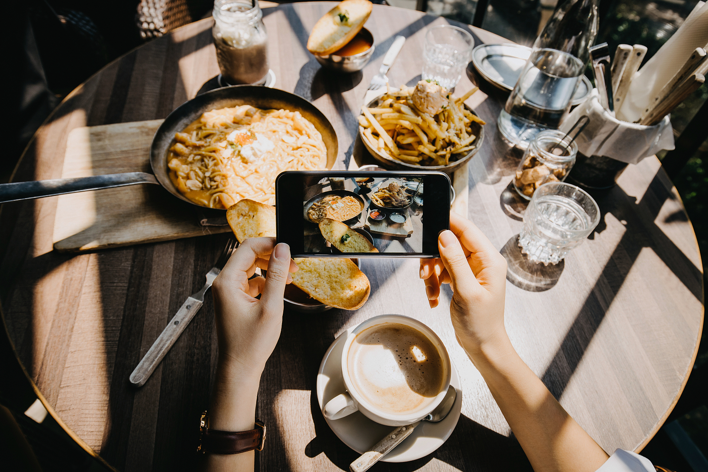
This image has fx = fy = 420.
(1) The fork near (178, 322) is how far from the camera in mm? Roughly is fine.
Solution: 413
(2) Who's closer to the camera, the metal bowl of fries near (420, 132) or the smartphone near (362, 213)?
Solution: smartphone
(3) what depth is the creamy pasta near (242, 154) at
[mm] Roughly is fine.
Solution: 583
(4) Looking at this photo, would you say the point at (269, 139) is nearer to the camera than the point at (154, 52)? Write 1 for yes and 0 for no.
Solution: 1
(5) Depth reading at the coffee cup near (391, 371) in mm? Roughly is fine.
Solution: 363
